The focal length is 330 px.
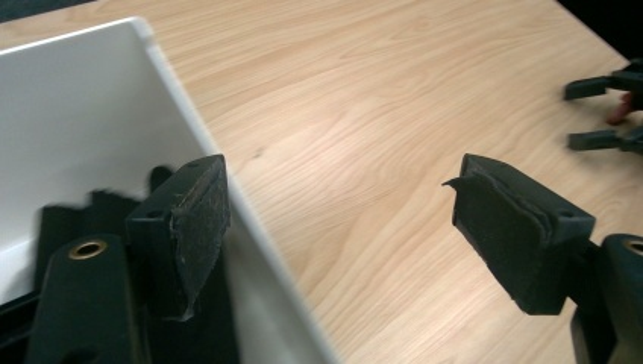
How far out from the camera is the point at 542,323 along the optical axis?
0.278m

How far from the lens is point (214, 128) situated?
0.306 m

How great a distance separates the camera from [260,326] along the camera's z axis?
238 mm

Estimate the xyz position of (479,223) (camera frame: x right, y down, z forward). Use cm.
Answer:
(4.4, 1.1, 9.1)

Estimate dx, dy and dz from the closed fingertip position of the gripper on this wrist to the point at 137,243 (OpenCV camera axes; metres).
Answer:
(-0.048, 0.011, -0.044)

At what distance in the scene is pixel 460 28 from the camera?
431 millimetres

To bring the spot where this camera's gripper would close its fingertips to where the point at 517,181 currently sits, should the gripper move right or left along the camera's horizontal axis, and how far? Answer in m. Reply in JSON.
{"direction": "right", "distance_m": 0.040}

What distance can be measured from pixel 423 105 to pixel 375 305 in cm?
21.9

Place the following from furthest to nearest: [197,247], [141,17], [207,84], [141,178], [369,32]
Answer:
[369,32]
[141,17]
[207,84]
[141,178]
[197,247]

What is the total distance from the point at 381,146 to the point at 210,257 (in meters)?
0.263

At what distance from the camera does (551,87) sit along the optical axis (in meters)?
0.412

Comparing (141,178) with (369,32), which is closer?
(141,178)

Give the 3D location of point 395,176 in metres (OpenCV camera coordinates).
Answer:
(0.070, -0.005, 0.315)

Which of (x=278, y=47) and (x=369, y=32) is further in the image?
(x=369, y=32)

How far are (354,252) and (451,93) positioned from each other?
225mm

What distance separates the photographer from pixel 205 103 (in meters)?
0.316

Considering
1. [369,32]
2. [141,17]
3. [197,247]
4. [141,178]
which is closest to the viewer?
[197,247]

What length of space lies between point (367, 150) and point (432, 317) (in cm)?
15.8

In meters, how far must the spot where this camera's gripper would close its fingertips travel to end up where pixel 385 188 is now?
0.203

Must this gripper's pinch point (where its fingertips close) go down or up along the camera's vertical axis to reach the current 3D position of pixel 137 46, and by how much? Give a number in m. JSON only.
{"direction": "up", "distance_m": 0.069}

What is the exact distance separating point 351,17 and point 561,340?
397 millimetres

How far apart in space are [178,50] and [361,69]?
7.71 inches

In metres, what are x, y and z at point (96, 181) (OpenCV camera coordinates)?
(-0.155, -0.001, 0.225)

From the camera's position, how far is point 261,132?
1.023 feet

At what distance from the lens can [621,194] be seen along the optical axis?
0.355m

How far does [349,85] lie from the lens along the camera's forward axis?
1.167 ft

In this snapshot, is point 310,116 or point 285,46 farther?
point 285,46
